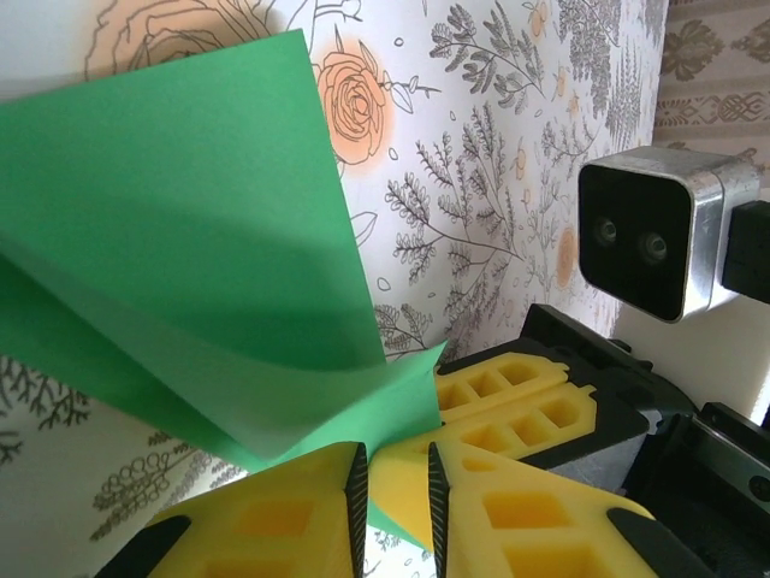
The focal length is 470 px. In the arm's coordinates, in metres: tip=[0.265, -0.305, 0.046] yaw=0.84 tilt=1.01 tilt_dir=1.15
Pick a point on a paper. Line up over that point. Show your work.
Paper: at (172, 199)
Going straight down, the gripper lands at: (332, 438)
Gap right in the image ≈ -0.024 m
Gap up in the image ≈ 0.052 m
Image right, in the arm's axes = (cos(yaw), sin(yaw)) = (cos(0.84), sin(0.84)) = (0.667, 0.745)
Image up, in the arm's axes = (-sin(yaw), cos(yaw)) = (-0.745, 0.667)
Move = gap right · image right + gap up · image up = -0.024 · (0.667, 0.745) + 0.052 · (-0.745, 0.667) = (-0.055, 0.017) m
Target = tip + move = (0.265, -0.305) + (-0.055, 0.017) = (0.210, -0.288) m
Distance to move = √((-0.055)² + 0.017²) = 0.058 m
Already lined up (within 0.02 m)? 0.058 ≥ 0.02, so no
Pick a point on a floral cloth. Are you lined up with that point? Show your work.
Floral cloth: at (469, 108)
Going straight down, the gripper lands at: (332, 438)
Gap right in the image ≈ 0.091 m
Gap up in the image ≈ 0.083 m
Image right, in the arm's axes = (cos(yaw), sin(yaw)) = (cos(0.84), sin(0.84)) = (0.667, 0.745)
Image up, in the arm's axes = (-sin(yaw), cos(yaw)) = (-0.745, 0.667)
Move = gap right · image right + gap up · image up = 0.091 · (0.667, 0.745) + 0.083 · (-0.745, 0.667) = (-0.001, 0.123) m
Target = tip + move = (0.265, -0.305) + (-0.001, 0.123) = (0.264, -0.182) m
Distance to move = √((-0.001)² + 0.123²) = 0.123 m
Lined up (within 0.02 m)? 0.123 ≥ 0.02, so no
